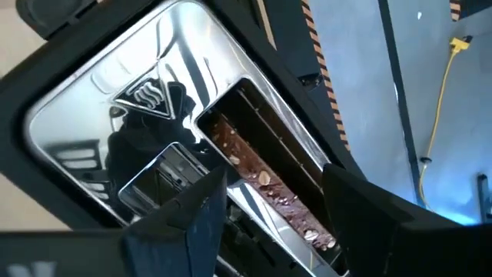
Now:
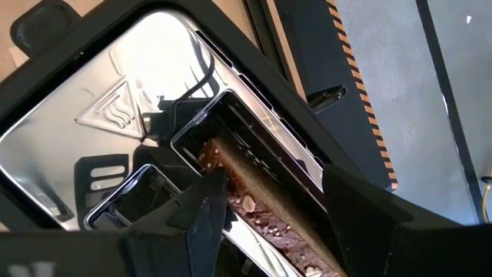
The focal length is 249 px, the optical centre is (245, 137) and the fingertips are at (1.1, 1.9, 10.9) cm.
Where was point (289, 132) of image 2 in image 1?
[293, 114]
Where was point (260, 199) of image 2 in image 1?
[272, 174]
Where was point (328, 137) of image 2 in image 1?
[324, 120]
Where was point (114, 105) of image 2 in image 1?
[145, 88]
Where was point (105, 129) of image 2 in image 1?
[137, 109]
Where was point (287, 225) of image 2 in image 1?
[294, 195]
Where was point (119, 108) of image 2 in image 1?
[150, 91]
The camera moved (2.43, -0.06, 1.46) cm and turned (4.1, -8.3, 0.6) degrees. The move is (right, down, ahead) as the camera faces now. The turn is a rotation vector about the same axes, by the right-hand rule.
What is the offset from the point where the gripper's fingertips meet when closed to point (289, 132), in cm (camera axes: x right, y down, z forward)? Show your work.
Match in image 1: (293, 114)
Lens distortion: small
With the camera's turn undone = (293, 114) rotated by (-4.1, 8.3, -0.6) degrees = (331, 131)
Parallax in x = 331 - 289 = 42 px
Pixels from centre = 331 - 245 = 86 px
Depth = (focal length · move right - pixels from centre · move ahead) / parallax = (249 · 2.43 - 86 · 1.46) / 42 = (605.07 - 125.56) / 42 = 479.51 / 42 = 11.4 cm
Right of the camera = (x - centre x) · depth / focal length = (289 - 245) · 11.4 / 249 = 2.0 cm
Down from the camera = (y - centre y) · depth / focal length = (132 - 137) · 11.4 / 249 = -0.2 cm
From the fingertips = (right, down, depth) - fingertips = (2.0, -0.2, 11.4) - (1.1, 1.9, 10.9) = (0.9, -2.1, 0.5) cm
Between the fingers? maybe
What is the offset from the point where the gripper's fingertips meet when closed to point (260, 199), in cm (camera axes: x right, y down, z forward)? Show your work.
Match in image 1: (272, 174)
Lens distortion: small
With the camera's turn undone = (272, 174) rotated by (-4.1, 8.3, -0.6) degrees = (310, 193)
Parallax in x = 310 - 260 = 50 px
Pixels from centre = 310 - 245 = 65 px
Depth = (focal length · move right - pixels from centre · move ahead) / parallax = (249 · 2.43 - 65 · 1.46) / 50 = (605.07 - 94.9) / 50 = 510.17 / 50 = 10.2 cm
Right of the camera = (x - centre x) · depth / focal length = (260 - 245) · 10.2 / 249 = 0.6 cm
Down from the camera = (y - centre y) · depth / focal length = (199 - 137) · 10.2 / 249 = 2.5 cm
From the fingertips = (right, down, depth) - fingertips = (0.6, 2.5, 10.2) - (1.1, 1.9, 10.9) = (-0.5, 0.6, -0.7) cm
Between the fingers? yes
